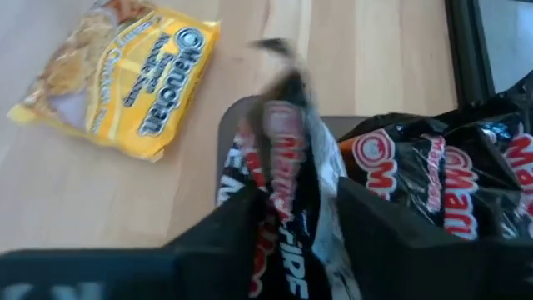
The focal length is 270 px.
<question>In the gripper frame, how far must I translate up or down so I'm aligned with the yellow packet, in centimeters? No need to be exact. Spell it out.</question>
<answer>up: three centimetres</answer>
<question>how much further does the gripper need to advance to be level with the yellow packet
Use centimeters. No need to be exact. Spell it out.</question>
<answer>eleven centimetres</answer>
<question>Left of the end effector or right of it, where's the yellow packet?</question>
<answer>left</answer>
